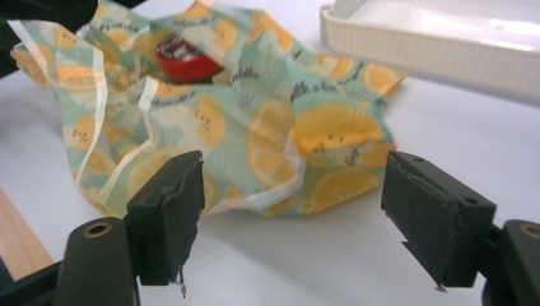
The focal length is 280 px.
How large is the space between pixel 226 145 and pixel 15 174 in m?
0.241

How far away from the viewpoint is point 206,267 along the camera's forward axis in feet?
0.601

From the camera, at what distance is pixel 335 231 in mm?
185

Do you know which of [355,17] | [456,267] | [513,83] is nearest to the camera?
[456,267]

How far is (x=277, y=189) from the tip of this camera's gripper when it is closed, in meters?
0.057

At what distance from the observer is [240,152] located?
0.173m

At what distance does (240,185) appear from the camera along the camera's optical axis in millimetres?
171

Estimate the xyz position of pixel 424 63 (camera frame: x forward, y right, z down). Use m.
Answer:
(0.253, 0.143, -0.082)

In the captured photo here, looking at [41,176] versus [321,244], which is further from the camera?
[41,176]

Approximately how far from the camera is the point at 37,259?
20.7 centimetres

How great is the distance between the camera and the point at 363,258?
17.1cm

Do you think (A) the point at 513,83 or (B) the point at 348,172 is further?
(A) the point at 513,83

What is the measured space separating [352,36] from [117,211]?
25.9 centimetres

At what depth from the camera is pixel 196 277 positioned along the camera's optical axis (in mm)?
181

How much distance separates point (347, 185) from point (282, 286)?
0.074 meters

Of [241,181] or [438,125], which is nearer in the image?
[241,181]

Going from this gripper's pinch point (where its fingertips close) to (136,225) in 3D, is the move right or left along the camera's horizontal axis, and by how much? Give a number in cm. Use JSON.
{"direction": "left", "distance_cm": 4.0}

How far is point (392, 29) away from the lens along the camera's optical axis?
9.82 inches

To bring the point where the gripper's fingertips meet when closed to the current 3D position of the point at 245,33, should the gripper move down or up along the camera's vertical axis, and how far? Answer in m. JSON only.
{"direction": "up", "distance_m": 0.088}

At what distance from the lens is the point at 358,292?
16.0 centimetres

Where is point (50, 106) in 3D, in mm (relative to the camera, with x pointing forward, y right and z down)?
(336, -268, -56)

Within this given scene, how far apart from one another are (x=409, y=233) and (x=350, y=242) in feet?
0.333

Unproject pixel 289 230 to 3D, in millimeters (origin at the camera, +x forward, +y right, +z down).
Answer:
(190, 14, 53)

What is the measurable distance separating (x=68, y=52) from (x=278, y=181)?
7.67 inches

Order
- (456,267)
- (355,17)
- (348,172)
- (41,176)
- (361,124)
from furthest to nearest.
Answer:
(355,17) → (41,176) → (348,172) → (361,124) → (456,267)

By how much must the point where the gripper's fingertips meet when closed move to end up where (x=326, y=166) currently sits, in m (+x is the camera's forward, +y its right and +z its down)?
(0.051, 0.025, 0.002)

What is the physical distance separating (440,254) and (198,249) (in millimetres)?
158
